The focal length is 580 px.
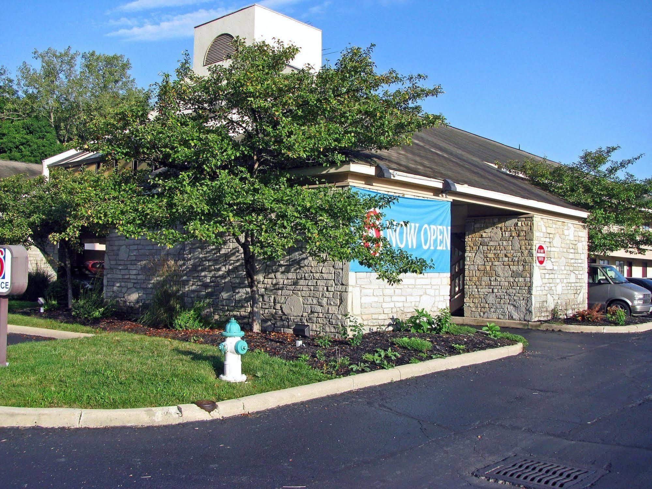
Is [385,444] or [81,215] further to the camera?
[81,215]

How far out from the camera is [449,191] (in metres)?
13.3

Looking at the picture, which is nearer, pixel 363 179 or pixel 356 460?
pixel 356 460

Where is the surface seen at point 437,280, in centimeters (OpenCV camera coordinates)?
(256, 82, 1338)

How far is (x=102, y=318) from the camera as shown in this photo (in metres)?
14.9

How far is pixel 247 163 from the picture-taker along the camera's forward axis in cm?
1103

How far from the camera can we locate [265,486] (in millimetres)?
4547

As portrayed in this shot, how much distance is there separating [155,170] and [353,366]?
6.66 meters

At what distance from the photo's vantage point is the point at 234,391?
6922mm

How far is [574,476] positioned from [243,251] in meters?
7.54

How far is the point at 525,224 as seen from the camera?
15.9 metres

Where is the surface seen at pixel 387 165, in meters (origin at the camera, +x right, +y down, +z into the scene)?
(1.25, -1.59, 11.77)

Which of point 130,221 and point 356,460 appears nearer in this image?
point 356,460

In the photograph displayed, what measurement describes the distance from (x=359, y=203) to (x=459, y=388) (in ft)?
10.7

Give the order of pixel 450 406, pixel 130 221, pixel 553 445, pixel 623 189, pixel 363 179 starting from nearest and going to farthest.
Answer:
pixel 553 445 < pixel 450 406 < pixel 130 221 < pixel 363 179 < pixel 623 189

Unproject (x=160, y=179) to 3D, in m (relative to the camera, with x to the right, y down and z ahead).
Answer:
(-2.90, -1.14, 10.26)

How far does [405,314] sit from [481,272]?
5.19 meters

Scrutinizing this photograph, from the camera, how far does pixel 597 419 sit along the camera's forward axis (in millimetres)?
6750

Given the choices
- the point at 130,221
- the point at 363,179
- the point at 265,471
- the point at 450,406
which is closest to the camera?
the point at 265,471

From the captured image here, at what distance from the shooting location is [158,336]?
38.7 feet

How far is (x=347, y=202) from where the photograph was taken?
934 cm

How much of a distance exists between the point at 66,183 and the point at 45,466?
10253 millimetres

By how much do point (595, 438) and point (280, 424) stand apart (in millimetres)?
3268
